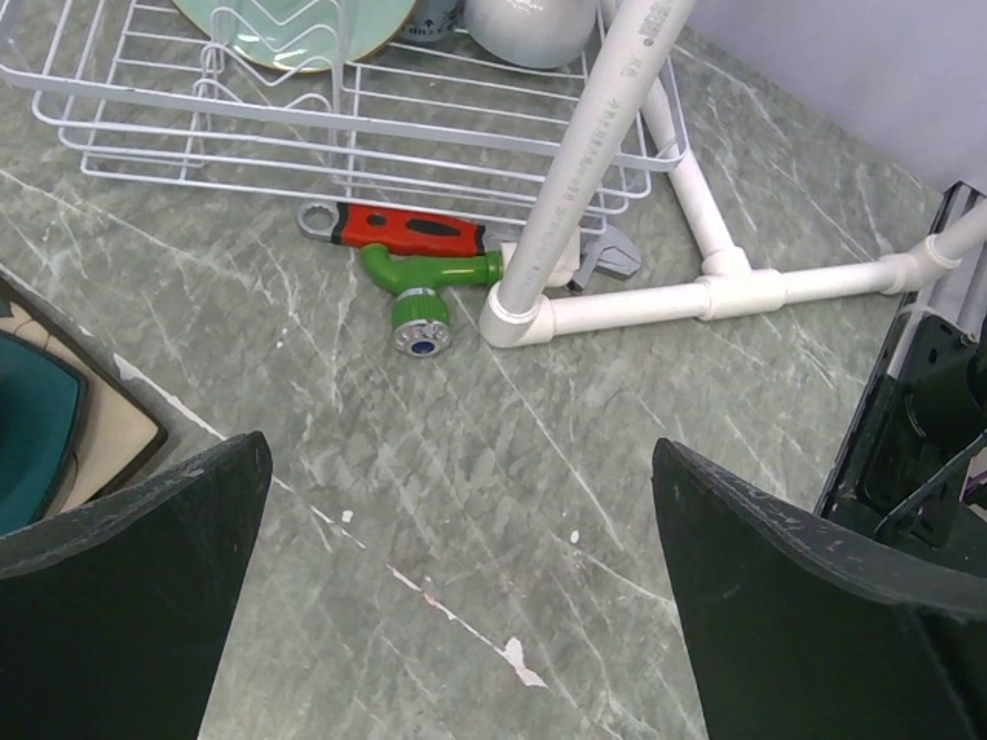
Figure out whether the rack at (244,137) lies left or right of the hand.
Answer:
left
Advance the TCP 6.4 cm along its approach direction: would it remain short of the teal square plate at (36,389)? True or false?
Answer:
true
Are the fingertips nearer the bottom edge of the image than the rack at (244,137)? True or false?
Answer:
true
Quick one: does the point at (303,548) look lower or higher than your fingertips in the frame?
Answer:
lower
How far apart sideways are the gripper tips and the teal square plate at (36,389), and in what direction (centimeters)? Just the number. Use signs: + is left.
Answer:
24.0
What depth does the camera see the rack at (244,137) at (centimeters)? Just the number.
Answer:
45.7
